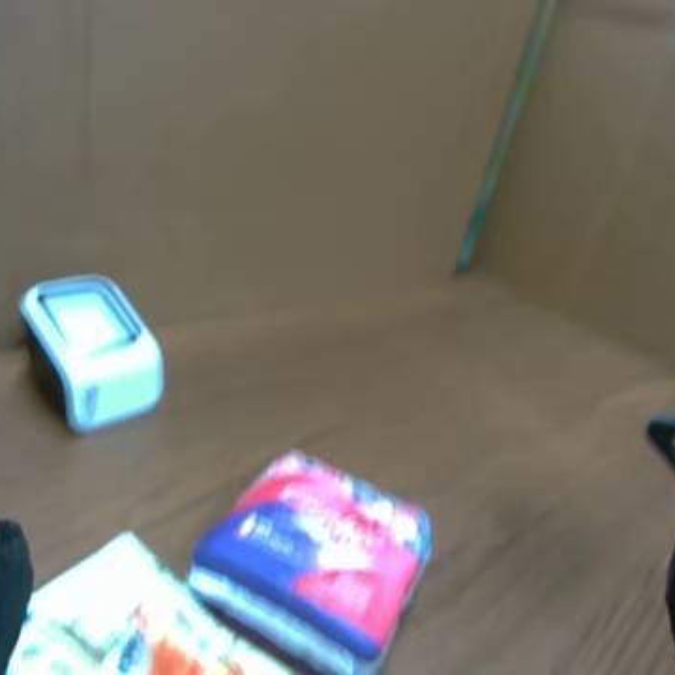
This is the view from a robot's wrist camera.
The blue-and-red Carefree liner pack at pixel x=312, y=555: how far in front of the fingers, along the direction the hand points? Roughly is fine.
21 centimeters
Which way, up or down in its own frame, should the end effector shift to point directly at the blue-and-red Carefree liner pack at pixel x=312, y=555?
down
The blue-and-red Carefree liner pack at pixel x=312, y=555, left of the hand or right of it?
left
